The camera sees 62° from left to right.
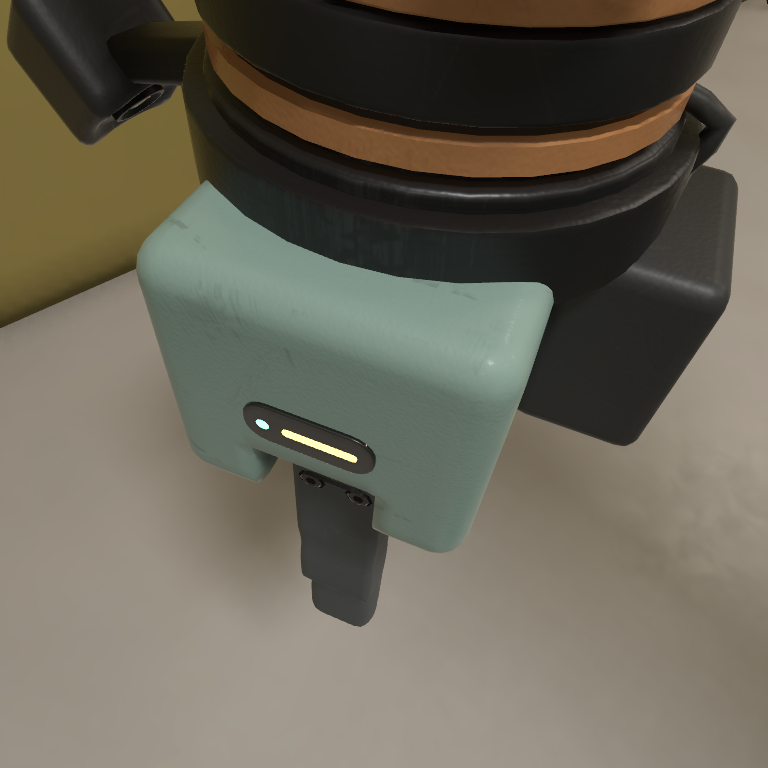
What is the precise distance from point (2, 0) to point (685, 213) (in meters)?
0.48

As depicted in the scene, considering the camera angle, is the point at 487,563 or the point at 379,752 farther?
the point at 487,563

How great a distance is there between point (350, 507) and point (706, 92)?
0.08 metres

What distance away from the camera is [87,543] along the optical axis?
1.412ft

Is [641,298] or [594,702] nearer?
[641,298]

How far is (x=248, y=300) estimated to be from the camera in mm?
70

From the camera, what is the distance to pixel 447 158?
64 millimetres

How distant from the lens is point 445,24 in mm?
55

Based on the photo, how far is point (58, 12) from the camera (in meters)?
0.11

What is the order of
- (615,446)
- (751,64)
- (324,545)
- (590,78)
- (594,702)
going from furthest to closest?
(751,64)
(615,446)
(594,702)
(324,545)
(590,78)

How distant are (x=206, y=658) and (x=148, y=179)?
396mm

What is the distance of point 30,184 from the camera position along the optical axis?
0.49 meters

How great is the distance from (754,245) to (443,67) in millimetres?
747

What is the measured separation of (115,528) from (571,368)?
41.4 cm

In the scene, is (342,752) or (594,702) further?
(594,702)

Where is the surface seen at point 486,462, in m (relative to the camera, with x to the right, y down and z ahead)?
(0.012, 0.009, 0.077)

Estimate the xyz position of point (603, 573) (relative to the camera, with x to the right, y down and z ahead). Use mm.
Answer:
(151, 130, 443)

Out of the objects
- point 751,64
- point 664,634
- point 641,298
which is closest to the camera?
point 641,298

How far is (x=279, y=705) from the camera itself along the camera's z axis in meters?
0.38

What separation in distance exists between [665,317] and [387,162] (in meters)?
0.04

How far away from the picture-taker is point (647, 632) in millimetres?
420

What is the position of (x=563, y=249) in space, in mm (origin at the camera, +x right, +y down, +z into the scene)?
(20, -15, 71)

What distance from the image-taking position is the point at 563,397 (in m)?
0.10
